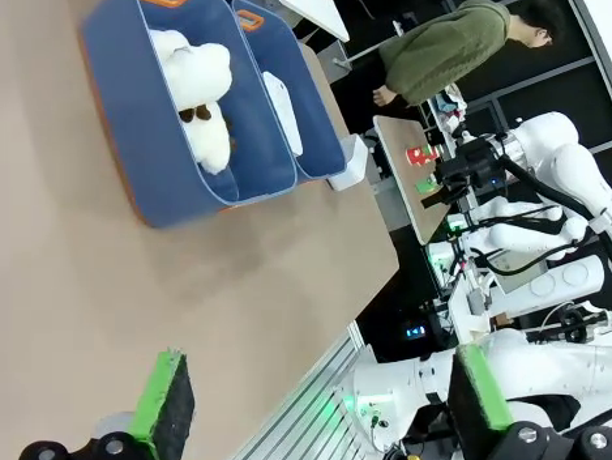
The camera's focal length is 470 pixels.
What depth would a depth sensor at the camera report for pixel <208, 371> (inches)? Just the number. 18.5
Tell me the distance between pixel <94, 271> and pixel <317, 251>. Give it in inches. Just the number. 17.5
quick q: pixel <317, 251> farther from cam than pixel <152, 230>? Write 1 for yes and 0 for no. 1
